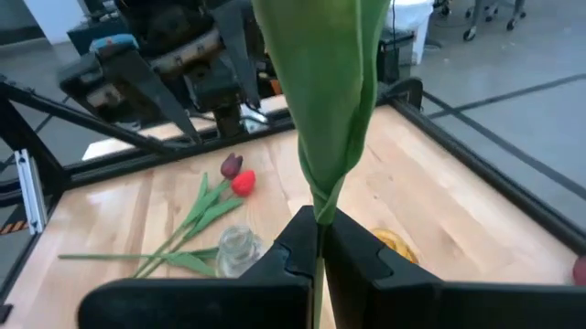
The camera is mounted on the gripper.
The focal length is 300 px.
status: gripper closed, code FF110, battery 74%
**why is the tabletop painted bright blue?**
it's not blue, it's light wood

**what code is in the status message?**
the code is FF110.

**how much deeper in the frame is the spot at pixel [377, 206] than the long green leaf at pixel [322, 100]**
368 millimetres

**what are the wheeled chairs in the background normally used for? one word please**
sitting

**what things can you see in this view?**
a black gripper holding a green stem, two tulips, a clear glass container, a yellow-orange item, a table and a black robot arm.

